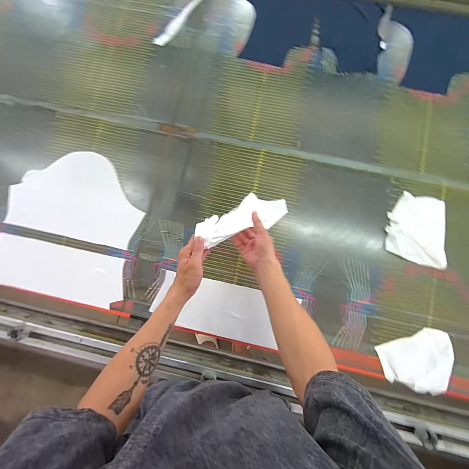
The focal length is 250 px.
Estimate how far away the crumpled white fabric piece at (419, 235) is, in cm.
67.3
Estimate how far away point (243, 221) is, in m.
0.600
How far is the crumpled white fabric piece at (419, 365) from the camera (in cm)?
64.7
